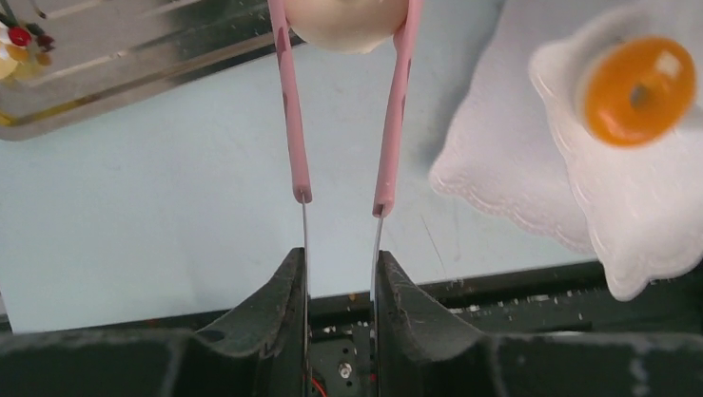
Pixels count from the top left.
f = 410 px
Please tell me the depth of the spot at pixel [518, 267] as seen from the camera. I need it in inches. 17.4 in
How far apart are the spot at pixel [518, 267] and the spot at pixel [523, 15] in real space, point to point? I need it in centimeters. 25.5 cm
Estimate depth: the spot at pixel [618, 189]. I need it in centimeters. 29.0 cm
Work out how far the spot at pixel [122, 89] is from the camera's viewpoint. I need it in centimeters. 36.2 cm
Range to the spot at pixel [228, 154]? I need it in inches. 15.2 in
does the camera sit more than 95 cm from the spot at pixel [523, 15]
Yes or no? no
